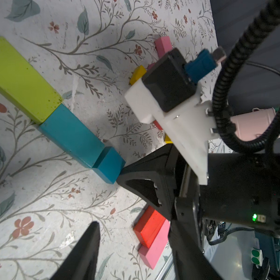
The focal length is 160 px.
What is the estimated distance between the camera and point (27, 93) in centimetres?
12.4

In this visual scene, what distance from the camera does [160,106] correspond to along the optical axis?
0.116m

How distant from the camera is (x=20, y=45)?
0.438ft

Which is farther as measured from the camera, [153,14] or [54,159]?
[153,14]

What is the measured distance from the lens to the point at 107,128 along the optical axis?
0.192 meters

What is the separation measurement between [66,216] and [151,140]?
0.502 ft

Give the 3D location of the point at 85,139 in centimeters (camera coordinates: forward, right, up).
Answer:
(15.6, -5.5, 0.0)

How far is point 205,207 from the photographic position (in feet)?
0.432

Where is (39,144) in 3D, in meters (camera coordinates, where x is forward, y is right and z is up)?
(0.139, -0.092, -0.004)

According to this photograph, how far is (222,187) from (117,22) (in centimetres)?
23.0

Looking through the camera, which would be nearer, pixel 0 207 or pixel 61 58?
pixel 0 207

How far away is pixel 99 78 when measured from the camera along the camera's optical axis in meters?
0.189

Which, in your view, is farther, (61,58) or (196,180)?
(61,58)

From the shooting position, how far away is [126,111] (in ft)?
0.709

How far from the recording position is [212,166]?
14.1cm

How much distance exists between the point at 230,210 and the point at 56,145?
159 mm

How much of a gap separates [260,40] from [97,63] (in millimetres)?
162
